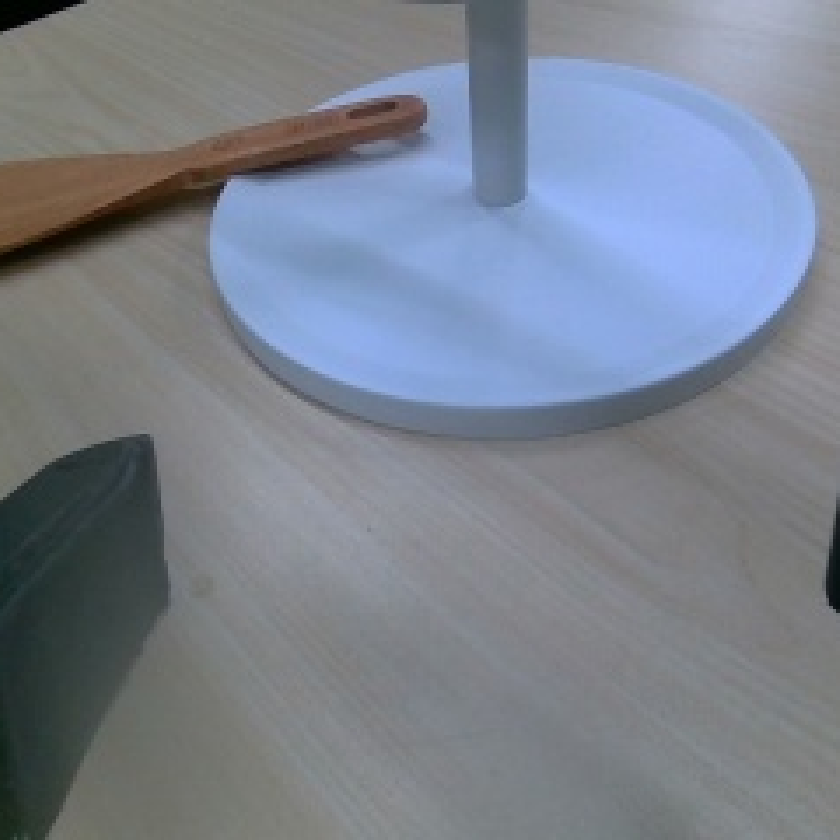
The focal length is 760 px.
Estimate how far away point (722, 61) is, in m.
0.346
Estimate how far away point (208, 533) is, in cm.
19.8
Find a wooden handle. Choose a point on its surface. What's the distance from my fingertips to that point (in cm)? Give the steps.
Where the fingertips would meet: at (489, 463), depth ~ 11.2 cm
Wooden handle: at (309, 134), depth ~ 28.7 cm
Forward = object depth - fingertip depth = 28.7 - 11.2 = 17.5 cm
Right of the fingertips ~ -5.4 cm
Down from the fingertips ~ -11.4 cm
Total distance = sqrt(forward**2 + right**2 + down**2) = sqrt(17.5**2 + (-5.4)**2 + (-11.4)**2) = 21.6 cm
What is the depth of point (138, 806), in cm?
15.5
